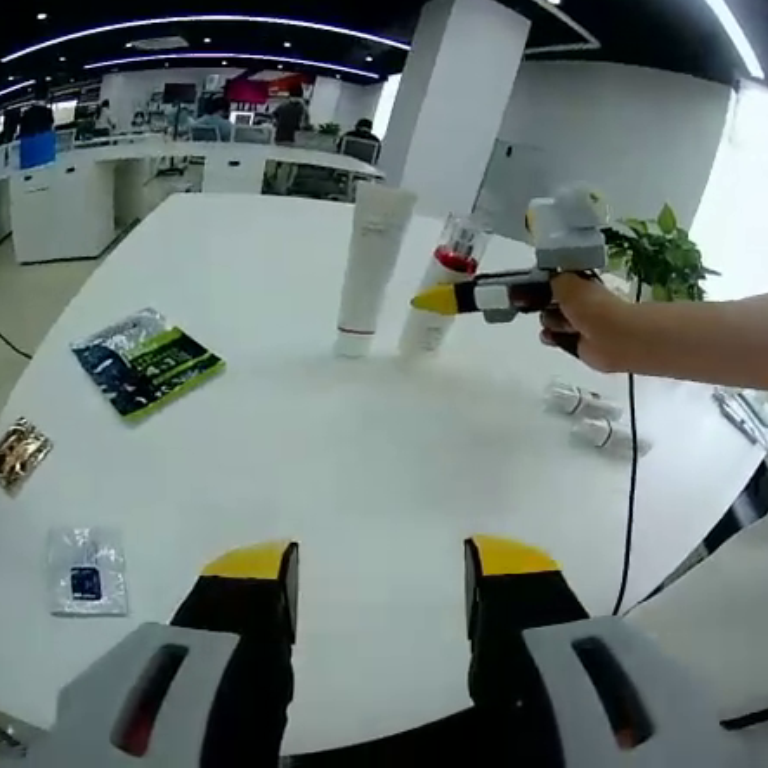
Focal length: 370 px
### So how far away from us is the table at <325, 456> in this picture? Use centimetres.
Roughly 28.5 centimetres.

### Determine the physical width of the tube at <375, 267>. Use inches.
I'd estimate 1.8 inches.

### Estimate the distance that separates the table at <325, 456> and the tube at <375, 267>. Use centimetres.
They're about 18.3 centimetres apart.

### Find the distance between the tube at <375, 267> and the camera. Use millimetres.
Looks like 343 millimetres.

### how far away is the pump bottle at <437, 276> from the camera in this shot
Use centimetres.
That's 33.9 centimetres.

